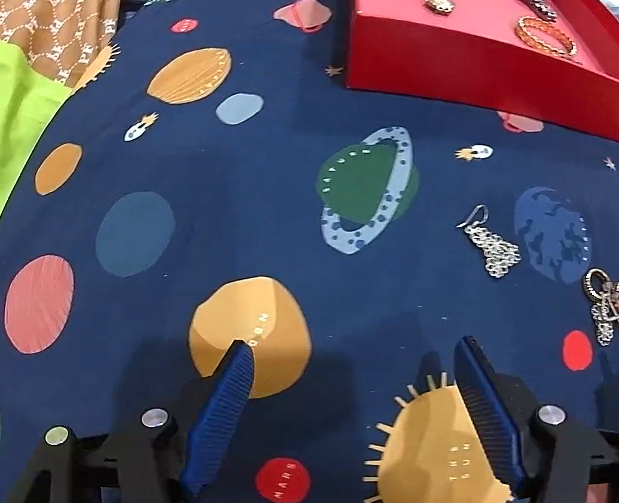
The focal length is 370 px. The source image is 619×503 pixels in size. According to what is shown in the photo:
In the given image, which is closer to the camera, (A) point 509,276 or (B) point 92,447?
(B) point 92,447

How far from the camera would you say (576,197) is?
16.3 cm

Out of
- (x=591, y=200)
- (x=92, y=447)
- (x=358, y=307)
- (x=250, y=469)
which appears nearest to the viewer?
(x=92, y=447)

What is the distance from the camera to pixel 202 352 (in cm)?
13.2

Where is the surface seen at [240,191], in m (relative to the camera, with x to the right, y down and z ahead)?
(-0.031, -0.026, 0.161)

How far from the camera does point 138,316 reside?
13.7 cm

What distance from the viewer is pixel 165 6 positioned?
9.46 inches

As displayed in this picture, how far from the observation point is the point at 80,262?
146 mm

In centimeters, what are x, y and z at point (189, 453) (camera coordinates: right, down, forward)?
(-2.7, 4.4, 6.9)

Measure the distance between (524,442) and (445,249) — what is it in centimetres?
9.9

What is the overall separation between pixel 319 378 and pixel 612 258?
0.165m

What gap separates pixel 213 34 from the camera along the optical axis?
21.4 centimetres

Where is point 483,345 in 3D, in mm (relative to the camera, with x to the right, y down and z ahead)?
(70, 39, 134)

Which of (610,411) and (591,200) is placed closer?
(610,411)

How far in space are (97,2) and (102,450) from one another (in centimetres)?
34.5

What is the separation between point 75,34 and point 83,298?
10.06 inches

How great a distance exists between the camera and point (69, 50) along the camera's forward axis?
0.236 meters

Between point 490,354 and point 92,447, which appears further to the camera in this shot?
point 490,354

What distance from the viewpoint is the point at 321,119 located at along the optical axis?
0.178 meters

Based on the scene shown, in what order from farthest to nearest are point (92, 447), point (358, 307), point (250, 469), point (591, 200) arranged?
1. point (591, 200)
2. point (358, 307)
3. point (250, 469)
4. point (92, 447)

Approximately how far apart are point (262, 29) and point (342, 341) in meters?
0.205

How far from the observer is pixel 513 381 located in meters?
0.083
